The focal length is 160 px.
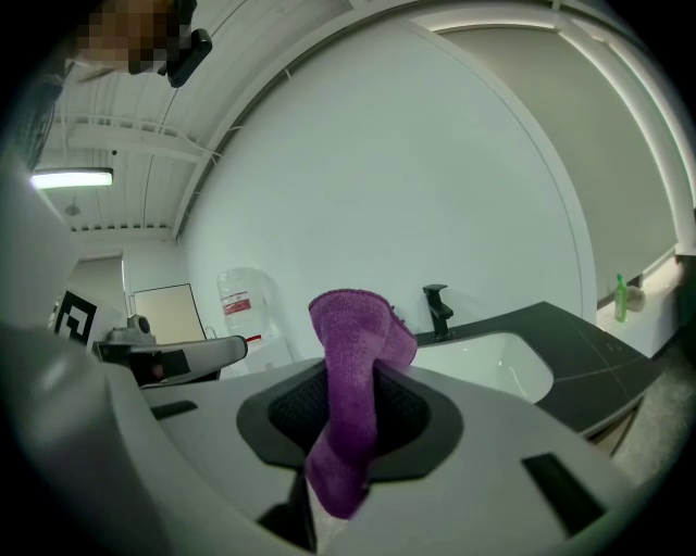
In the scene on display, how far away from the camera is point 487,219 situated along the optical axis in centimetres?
44.9

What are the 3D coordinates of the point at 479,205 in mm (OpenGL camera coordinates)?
(453, 250, -456)

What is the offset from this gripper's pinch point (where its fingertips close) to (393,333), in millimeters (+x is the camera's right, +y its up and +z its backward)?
(39, 12, -6)

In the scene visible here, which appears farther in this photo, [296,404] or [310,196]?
[310,196]

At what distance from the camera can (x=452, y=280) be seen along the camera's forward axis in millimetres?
530

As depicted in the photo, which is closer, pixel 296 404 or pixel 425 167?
pixel 296 404

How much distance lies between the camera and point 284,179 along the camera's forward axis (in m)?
0.836

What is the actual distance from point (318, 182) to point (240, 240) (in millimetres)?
777

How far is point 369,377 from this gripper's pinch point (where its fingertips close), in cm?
2.8

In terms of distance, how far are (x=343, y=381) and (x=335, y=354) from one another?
1.7 cm

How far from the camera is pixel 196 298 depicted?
1.901m

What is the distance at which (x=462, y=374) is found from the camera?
1.436ft

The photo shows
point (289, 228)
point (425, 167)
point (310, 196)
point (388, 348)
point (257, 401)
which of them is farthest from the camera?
point (289, 228)

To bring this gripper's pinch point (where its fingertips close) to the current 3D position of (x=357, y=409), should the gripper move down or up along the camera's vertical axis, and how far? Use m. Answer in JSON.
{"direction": "down", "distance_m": 0.020}

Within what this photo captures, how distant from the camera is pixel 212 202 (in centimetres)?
133.9

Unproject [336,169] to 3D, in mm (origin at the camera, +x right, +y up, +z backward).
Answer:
(-58, 502, -684)

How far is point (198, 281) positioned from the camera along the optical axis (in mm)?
1743

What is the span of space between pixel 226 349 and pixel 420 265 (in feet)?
1.968

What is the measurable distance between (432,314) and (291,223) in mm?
792

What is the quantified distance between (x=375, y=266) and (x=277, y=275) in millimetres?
596

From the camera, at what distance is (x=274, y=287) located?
956 mm

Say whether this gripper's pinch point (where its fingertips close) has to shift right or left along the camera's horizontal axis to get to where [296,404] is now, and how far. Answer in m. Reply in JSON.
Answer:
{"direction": "left", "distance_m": 0.017}

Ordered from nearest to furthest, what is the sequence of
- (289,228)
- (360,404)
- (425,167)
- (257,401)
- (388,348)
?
(257,401) < (360,404) < (388,348) < (425,167) < (289,228)

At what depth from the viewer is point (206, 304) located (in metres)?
1.678

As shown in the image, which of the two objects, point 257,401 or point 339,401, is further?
point 339,401

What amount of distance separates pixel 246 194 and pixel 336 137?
79.2cm

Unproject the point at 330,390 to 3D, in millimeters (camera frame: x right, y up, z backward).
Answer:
(-11, -65, -84)
